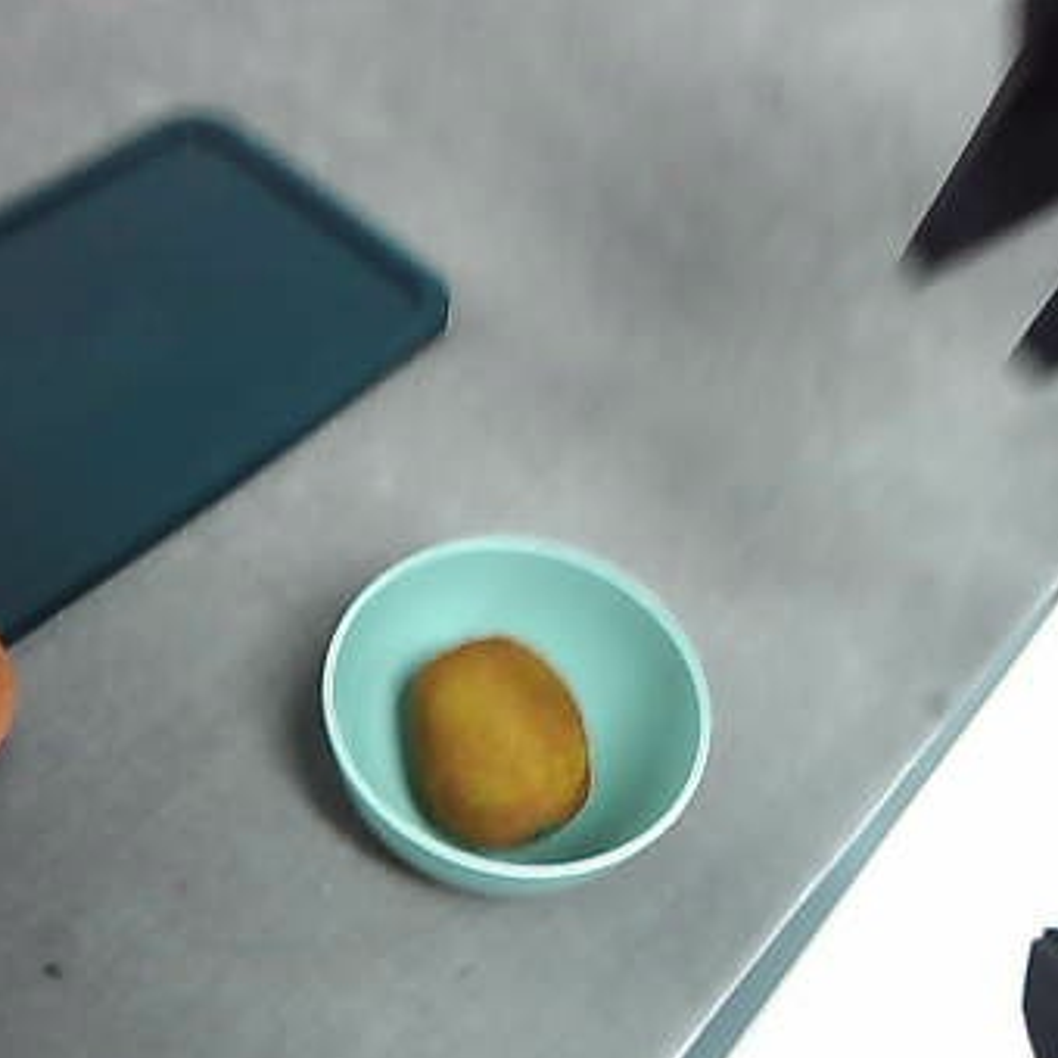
- Ignore everything else; how wide is the golden fruit at (496, 735)?
- 58 mm
- From the camera, how far is the flat plate at (82, 356)?
- 545 mm
- How far is the golden fruit at (496, 735) from me, looking through this camera?
- 442 mm
- please estimate depth for the bowl at (648, 655)
- 467 mm
